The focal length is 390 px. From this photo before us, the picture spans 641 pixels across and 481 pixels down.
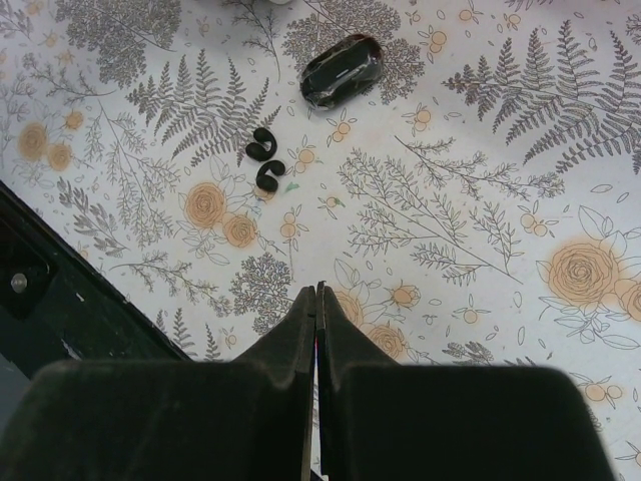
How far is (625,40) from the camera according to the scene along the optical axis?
10.19 inches

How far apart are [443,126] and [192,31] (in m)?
0.240

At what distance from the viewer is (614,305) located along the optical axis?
25.3 centimetres

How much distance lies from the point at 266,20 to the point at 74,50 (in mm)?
209

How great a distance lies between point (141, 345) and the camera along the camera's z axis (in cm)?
35.3

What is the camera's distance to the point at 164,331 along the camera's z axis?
1.131 ft

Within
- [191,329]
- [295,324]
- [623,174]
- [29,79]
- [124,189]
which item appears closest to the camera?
[295,324]

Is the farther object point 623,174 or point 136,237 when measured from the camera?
point 136,237

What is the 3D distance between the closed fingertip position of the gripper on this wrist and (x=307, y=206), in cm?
17.2

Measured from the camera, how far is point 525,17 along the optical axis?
27.6cm

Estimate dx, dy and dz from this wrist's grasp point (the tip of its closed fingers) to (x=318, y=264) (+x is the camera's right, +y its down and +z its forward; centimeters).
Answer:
(0.0, -0.4, 16.0)

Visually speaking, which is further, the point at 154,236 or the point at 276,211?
the point at 154,236

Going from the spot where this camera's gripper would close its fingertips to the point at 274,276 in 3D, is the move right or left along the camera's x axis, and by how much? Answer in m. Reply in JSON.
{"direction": "left", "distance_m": 0.036}

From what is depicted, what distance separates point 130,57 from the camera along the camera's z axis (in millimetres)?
370

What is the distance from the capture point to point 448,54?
0.290 m

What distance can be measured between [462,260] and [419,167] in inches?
2.93

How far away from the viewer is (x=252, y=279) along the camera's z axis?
324mm

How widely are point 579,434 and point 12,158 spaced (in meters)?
0.518

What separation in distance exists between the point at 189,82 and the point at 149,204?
11.5cm

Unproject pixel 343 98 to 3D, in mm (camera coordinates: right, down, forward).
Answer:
(17, -111, 298)

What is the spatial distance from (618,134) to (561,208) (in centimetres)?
5.9

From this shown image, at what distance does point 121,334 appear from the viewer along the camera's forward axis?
360 mm

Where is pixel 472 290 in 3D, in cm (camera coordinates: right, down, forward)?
(10.7, 3.2, 27.8)

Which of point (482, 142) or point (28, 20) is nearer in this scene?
point (482, 142)

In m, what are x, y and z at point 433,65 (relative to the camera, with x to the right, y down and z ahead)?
(0.084, -0.134, 0.292)

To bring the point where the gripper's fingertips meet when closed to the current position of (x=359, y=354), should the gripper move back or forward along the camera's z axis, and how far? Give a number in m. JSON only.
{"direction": "back", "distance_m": 0.066}

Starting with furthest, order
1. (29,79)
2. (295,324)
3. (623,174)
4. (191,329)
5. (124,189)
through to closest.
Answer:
(29,79), (124,189), (191,329), (623,174), (295,324)
